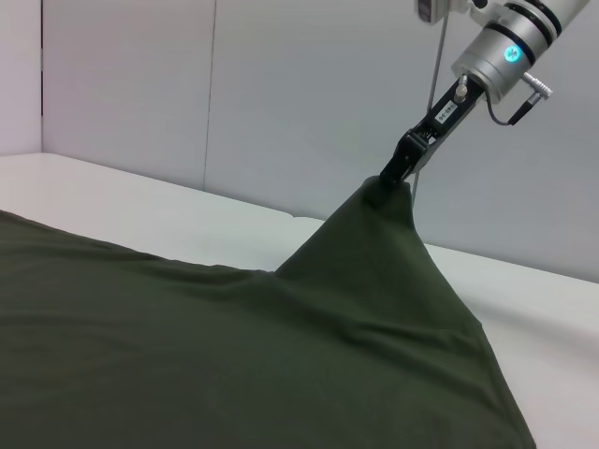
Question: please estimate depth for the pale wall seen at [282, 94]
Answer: 36.6 inches

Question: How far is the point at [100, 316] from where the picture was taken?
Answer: 20.5 inches

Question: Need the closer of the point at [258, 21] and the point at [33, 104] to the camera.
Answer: the point at [258, 21]

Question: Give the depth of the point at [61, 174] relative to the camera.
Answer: 39.9 inches

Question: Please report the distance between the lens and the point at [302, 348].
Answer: 19.7 inches

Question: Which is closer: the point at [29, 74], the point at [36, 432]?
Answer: the point at [36, 432]

